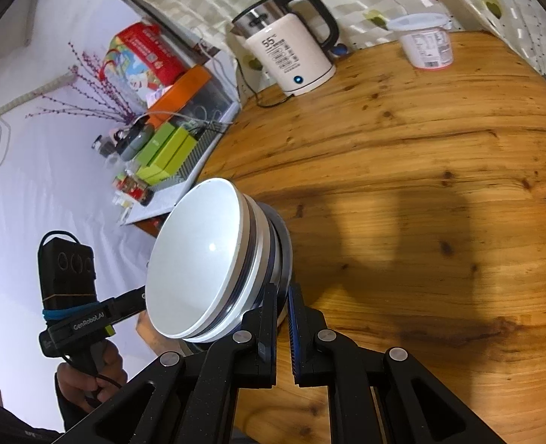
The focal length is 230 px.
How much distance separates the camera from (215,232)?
0.167 m

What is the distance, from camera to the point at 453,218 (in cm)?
15.5

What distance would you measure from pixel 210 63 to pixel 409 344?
0.915m

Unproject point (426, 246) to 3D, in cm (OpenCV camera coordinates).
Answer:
(12.8, 1.9, 16.2)

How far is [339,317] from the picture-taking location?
0.179m

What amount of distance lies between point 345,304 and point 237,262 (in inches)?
4.67

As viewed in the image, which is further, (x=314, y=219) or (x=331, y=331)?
(x=314, y=219)

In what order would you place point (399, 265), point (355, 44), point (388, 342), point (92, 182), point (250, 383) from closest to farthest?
point (250, 383) → point (388, 342) → point (399, 265) → point (355, 44) → point (92, 182)

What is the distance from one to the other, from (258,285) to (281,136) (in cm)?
34.2

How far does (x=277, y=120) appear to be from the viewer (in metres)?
0.453

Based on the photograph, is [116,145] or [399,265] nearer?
[399,265]

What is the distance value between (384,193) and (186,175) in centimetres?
54.4

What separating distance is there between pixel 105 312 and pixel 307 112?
0.427 m

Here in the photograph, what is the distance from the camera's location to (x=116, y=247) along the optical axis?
101.7 cm

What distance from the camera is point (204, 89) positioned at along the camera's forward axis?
2.308 ft

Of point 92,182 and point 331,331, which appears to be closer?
point 331,331

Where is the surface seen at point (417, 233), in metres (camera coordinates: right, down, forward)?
(0.125, 0.009, 0.172)

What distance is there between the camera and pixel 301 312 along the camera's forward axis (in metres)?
0.090

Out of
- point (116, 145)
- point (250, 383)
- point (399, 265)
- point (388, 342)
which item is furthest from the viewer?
point (116, 145)

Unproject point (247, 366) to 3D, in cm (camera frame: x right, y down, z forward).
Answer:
(-0.9, 4.8, 6.6)

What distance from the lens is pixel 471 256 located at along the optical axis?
0.130 metres

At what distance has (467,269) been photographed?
128mm

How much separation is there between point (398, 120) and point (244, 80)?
501mm
